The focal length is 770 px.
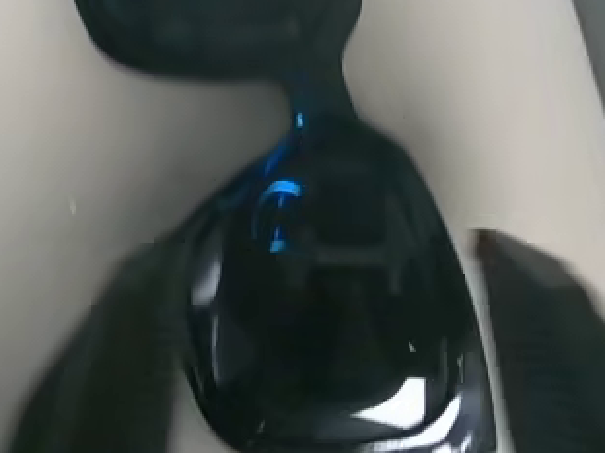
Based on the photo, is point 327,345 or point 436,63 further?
point 436,63

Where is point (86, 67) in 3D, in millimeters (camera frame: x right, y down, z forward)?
(-41, -31, 145)

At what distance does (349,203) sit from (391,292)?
0.016 metres

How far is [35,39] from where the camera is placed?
143 mm

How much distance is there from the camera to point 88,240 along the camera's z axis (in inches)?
5.65

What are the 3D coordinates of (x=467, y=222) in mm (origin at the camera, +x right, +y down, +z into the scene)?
(35, -1, 167)

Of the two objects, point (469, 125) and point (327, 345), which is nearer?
point (327, 345)

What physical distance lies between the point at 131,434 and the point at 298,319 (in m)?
0.041

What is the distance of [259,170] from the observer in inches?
4.98

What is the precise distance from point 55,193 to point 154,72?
0.029 meters

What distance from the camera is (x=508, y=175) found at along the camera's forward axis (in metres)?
0.171

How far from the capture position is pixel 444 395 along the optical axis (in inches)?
4.80

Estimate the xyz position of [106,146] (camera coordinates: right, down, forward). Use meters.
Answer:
(-0.037, -0.015, 0.146)

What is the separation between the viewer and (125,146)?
14.7cm

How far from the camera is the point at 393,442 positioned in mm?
122

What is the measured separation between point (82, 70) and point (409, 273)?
73mm

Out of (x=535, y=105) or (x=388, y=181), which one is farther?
(x=535, y=105)

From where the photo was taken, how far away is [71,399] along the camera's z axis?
8.4cm

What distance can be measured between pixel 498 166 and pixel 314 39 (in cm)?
5.9

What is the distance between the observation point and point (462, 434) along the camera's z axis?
0.124 m

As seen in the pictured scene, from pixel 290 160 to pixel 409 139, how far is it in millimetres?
46
